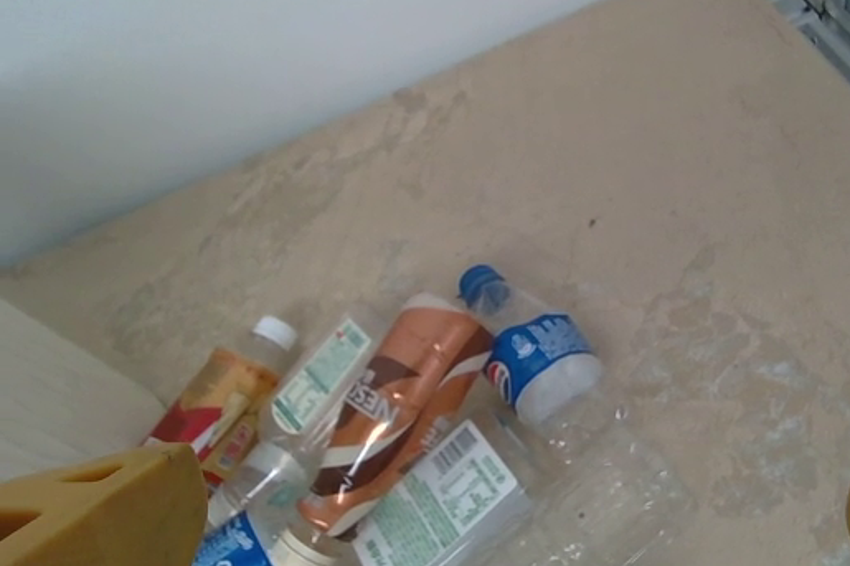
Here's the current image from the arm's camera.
Q1. how much left or right till im lined up with the brown-label bottle at (401,395)
Use millimeters. Positive means right.
A1. -67

Q2. In which direction and by how much should the end effector translate sideways to align with the Pepsi bottle at (542,352) (millimeters)? Positive means right.
A2. 9

Q3. Tell me how much farther the gripper must advance to line up with the brown-label bottle at (401,395). Use millimeters.
A3. 204

